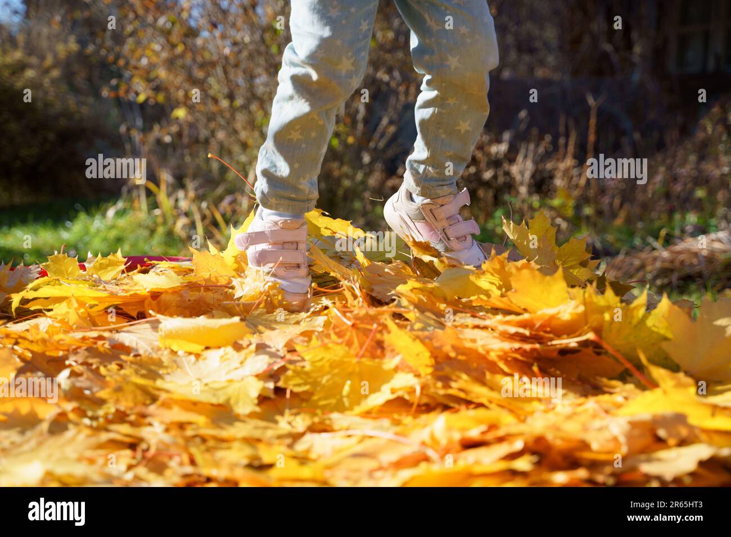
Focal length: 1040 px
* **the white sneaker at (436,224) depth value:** 66.5 inches
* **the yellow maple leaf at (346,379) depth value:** 49.2 inches
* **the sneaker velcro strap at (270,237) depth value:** 62.5 inches
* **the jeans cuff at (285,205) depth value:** 63.0 inches
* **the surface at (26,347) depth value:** 52.4 inches
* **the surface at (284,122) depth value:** 62.1 inches
